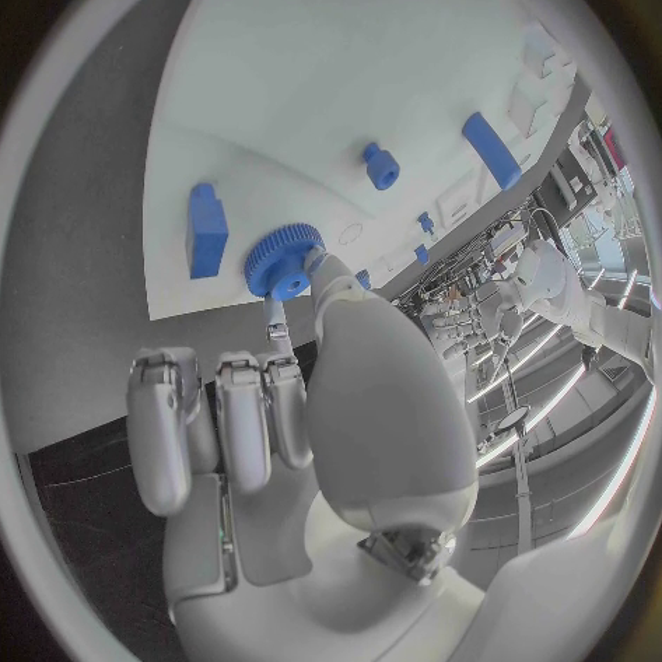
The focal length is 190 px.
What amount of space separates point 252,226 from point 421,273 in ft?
1.966

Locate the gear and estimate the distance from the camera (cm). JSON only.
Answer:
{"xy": [283, 261], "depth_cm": 11.7}

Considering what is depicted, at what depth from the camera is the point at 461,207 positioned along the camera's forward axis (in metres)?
0.190

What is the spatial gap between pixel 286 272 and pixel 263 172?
2.17 inches

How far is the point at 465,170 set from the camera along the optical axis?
133mm

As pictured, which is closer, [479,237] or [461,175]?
[461,175]

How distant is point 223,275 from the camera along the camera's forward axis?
112 millimetres

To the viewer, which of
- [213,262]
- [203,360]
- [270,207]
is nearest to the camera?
[213,262]

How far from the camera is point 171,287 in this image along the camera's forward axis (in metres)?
0.089

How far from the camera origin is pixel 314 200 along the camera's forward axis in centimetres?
10.1

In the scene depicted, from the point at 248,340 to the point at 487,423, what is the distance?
16.798 feet

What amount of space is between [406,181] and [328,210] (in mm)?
54

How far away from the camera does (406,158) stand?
81 millimetres

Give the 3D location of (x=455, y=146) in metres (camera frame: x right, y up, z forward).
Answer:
(0.078, 0.092, 0.081)

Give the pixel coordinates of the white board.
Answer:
(319, 80)

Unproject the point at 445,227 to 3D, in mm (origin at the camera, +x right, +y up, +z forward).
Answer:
(169, 122, 233)

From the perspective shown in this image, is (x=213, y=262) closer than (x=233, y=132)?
No

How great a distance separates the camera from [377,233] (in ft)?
0.568

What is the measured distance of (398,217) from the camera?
16.4 cm
